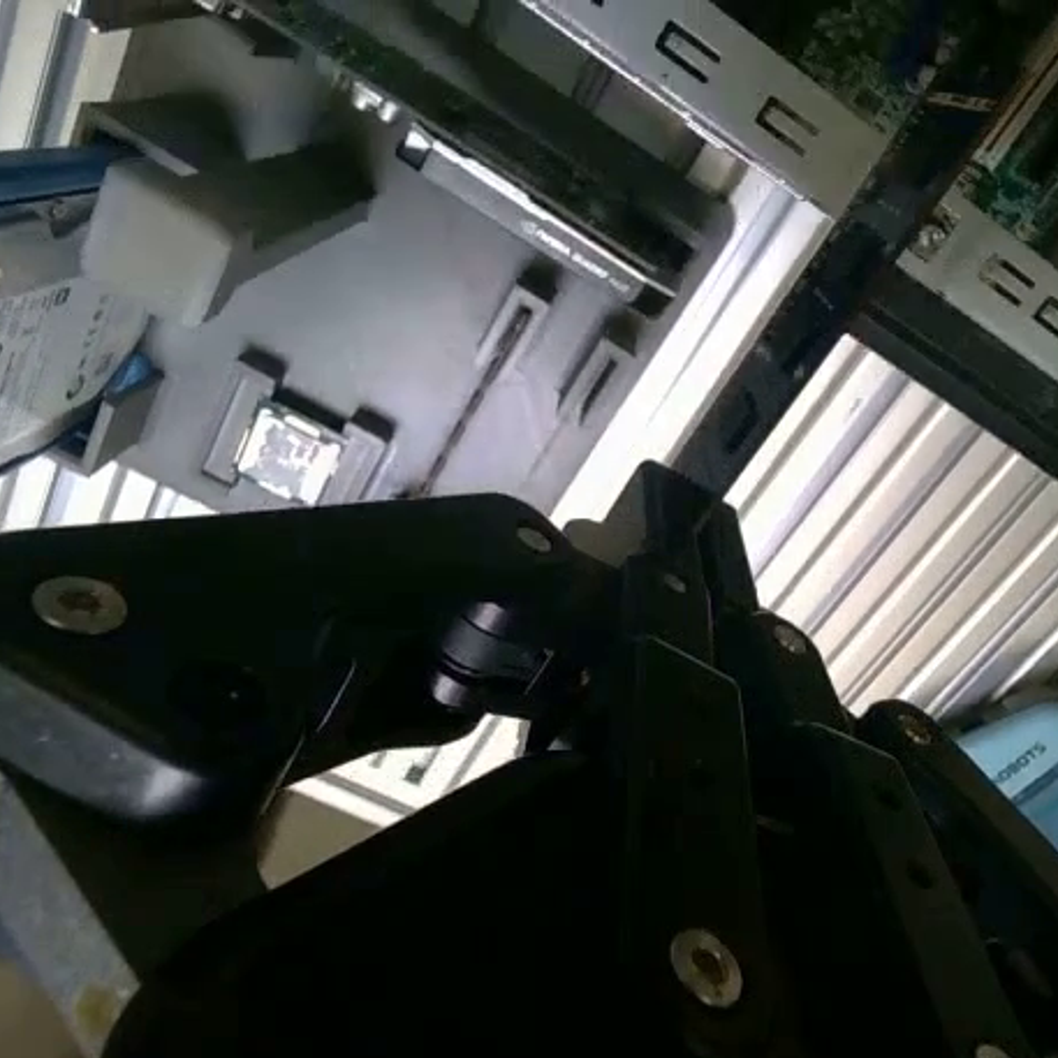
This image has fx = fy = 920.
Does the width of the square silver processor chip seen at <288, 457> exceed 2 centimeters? Yes.
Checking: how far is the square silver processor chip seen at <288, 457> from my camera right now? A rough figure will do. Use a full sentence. The distance from the camera to the square silver processor chip seen at <288, 457> is 36 centimeters.
